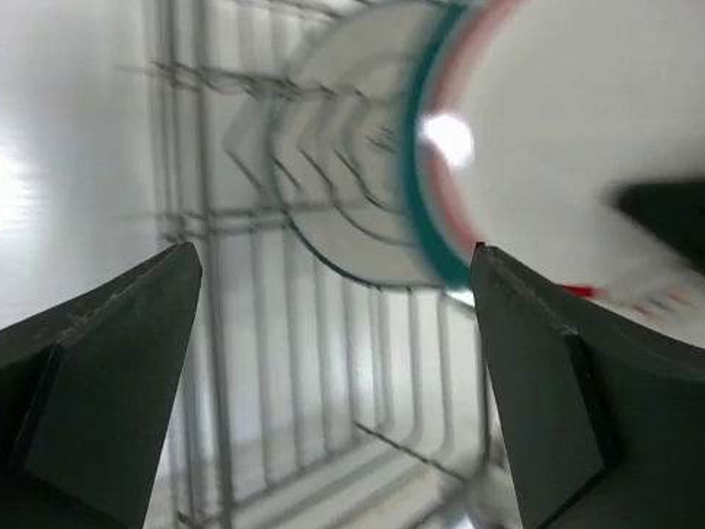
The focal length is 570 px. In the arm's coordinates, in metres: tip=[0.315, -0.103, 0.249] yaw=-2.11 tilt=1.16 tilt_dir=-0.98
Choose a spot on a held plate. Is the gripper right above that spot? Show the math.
Held plate: pixel (615, 82)
Spot straight below the gripper: (42, 253)
Gap right in the image ≈ 0.157 m
Gap up in the image ≈ 0.075 m
Image right, in the arm's axes = (cos(yaw), sin(yaw)) = (cos(-2.11), sin(-2.11)) = (-0.513, -0.858)
Image up, in the arm's axes = (-sin(yaw), cos(yaw)) = (0.858, -0.513)
Move = gap right * image right + gap up * image up = 0.157 * (-0.513, -0.858) + 0.075 * (0.858, -0.513) = (-0.016, -0.173) m
Target = tip + move = (0.315, -0.103) + (-0.016, -0.173) = (0.299, -0.276) m
Distance to move = sqrt((-0.016)^2 + (-0.173)^2) = 0.174 m
Lined up (within 0.02 m)? 0.174 >= 0.02, so no
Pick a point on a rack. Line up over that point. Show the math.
Rack: pixel (200, 198)
Spot straight below the gripper: (42, 253)
Gap right in the image ≈ 0.099 m
Gap up in the image ≈ 0.037 m
Image right, in the arm's axes = (cos(yaw), sin(yaw)) = (cos(-2.11), sin(-2.11)) = (-0.513, -0.858)
Image up, in the arm's axes = (-sin(yaw), cos(yaw)) = (0.858, -0.513)
Move = gap right * image right + gap up * image up = 0.099 * (-0.513, -0.858) + 0.037 * (0.858, -0.513) = (-0.019, -0.104) m
Target = tip + move = (0.315, -0.103) + (-0.019, -0.104) = (0.296, -0.207) m
Distance to move = sqrt((-0.019)^2 + (-0.104)^2) = 0.106 m
Lined up to begin with (within 0.02 m)? 0.106 >= 0.02, so no
